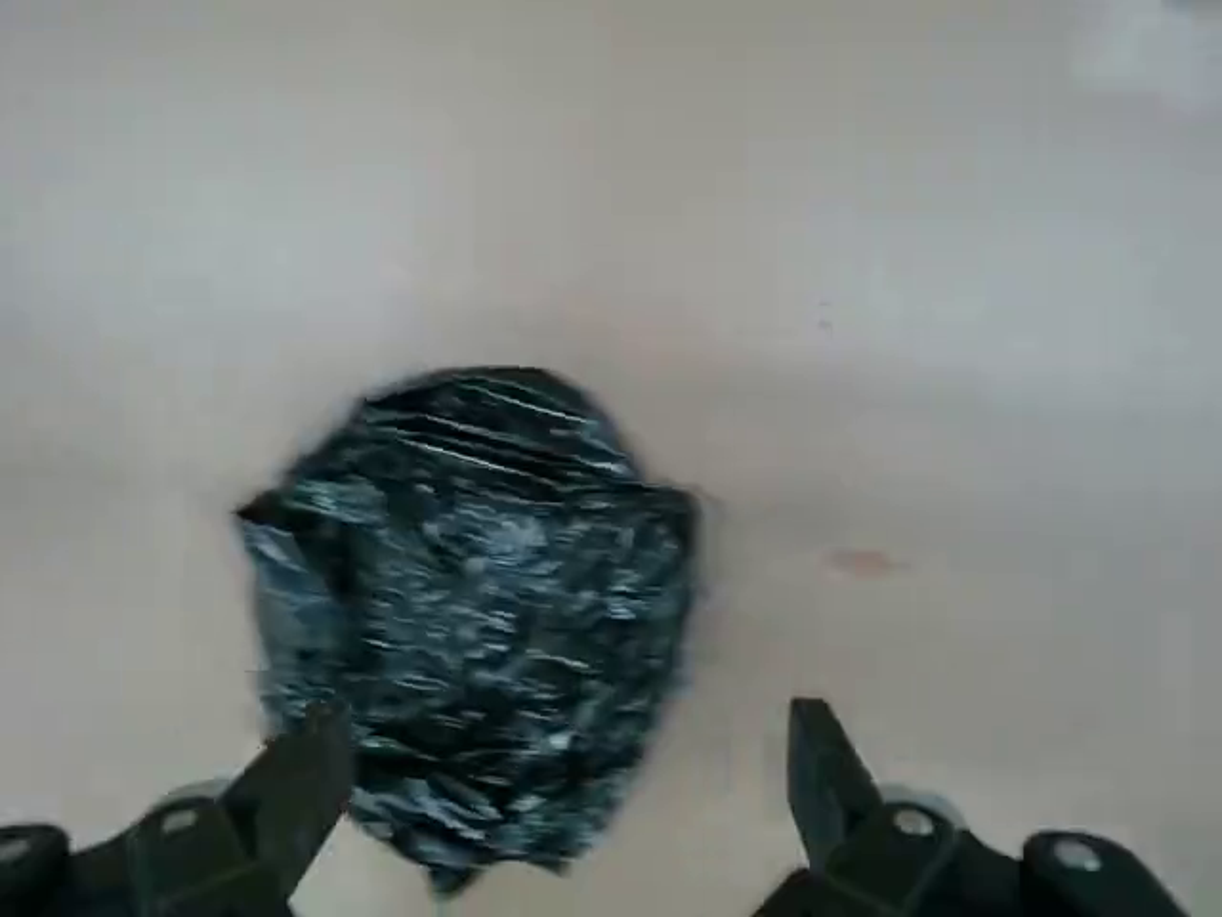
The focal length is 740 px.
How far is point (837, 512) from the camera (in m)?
0.586
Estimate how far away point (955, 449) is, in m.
0.583
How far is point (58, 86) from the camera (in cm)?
48.5
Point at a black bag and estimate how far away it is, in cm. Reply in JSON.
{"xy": [480, 593], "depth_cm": 56.5}
